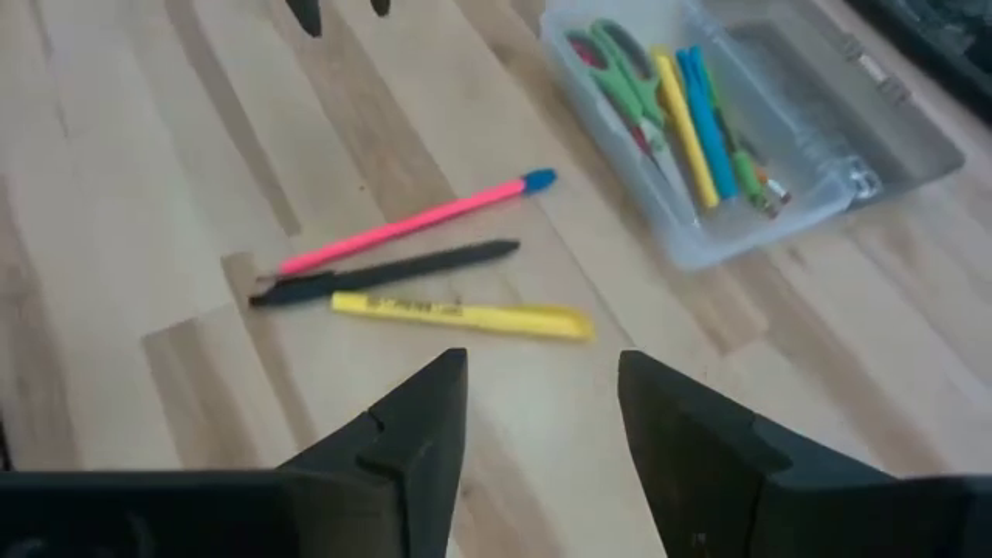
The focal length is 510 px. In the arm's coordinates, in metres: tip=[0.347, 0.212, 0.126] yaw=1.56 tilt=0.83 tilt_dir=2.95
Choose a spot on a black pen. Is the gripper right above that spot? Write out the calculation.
Black pen: pixel (295, 289)
Where the gripper would land: (461, 454)
Error right in the image ≈ -0.087 m
Error up in the image ≈ 0.075 m
Image right, in the arm's axes = (cos(yaw), sin(yaw)) = (cos(1.56), sin(1.56)) = (0.011, 1.000)
Image up, in the arm's axes = (-sin(yaw), cos(yaw)) = (-1.000, 0.011)
Move = error right · image right + error up · image up = -0.087 · (0.011, 1.000) + 0.075 · (-1.000, 0.011) = (-0.076, -0.086) m
Goal = tip + move = (0.347, 0.212) + (-0.076, -0.086) = (0.271, 0.126) m
Length of the move = √((-0.076)² + (-0.086)²) = 0.115 m
Lined up (within 0.02 m)? 0.115 ≥ 0.02, so no
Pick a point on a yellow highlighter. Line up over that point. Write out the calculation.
Yellow highlighter: pixel (563, 323)
Where the gripper would land: (461, 454)
Error right in the image ≈ 0.051 m
Error up in the image ≈ 0.068 m
Image right, in the arm's axes = (cos(yaw), sin(yaw)) = (cos(1.56), sin(1.56)) = (0.011, 1.000)
Image up, in the arm's axes = (-sin(yaw), cos(yaw)) = (-1.000, 0.011)
Move = error right · image right + error up · image up = 0.051 · (0.011, 1.000) + 0.068 · (-1.000, 0.011) = (-0.067, 0.052) m
Goal = tip + move = (0.347, 0.212) + (-0.067, 0.052) = (0.280, 0.264) m
Length of the move = √((-0.067)² + 0.052²) = 0.085 m
Lined up already (within 0.02 m)? 0.085 ≥ 0.02, so no
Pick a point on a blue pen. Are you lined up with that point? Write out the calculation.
Blue pen: pixel (690, 56)
Where the gripper would land: (461, 454)
Error right in the image ≈ 0.156 m
Error up in the image ≈ 0.281 m
Image right, in the arm's axes = (cos(yaw), sin(yaw)) = (cos(1.56), sin(1.56)) = (0.011, 1.000)
Image up, in the arm's axes = (-sin(yaw), cos(yaw)) = (-1.000, 0.011)
Move = error right · image right + error up · image up = 0.156 · (0.011, 1.000) + 0.281 · (-1.000, 0.011) = (-0.279, 0.159) m
Goal = tip + move = (0.347, 0.212) + (-0.279, 0.159) = (0.068, 0.371) m
Length of the move = √((-0.279)² + 0.159²) = 0.321 m
Lined up (within 0.02 m)? 0.321 ≥ 0.02, so no
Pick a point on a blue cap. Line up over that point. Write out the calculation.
Blue cap: pixel (538, 179)
Where the gripper would land: (461, 454)
Error right in the image ≈ 0.042 m
Error up in the image ≈ 0.164 m
Image right, in the arm's axes = (cos(yaw), sin(yaw)) = (cos(1.56), sin(1.56)) = (0.011, 1.000)
Image up, in the arm's axes = (-sin(yaw), cos(yaw)) = (-1.000, 0.011)
Move = error right · image right + error up · image up = 0.042 · (0.011, 1.000) + 0.164 · (-1.000, 0.011) = (-0.164, 0.044) m
Goal = tip + move = (0.347, 0.212) + (-0.164, 0.044) = (0.183, 0.256) m
Length of the move = √((-0.164)² + 0.044²) = 0.170 m
Lined up already (within 0.02 m)? 0.170 ≥ 0.02, so no
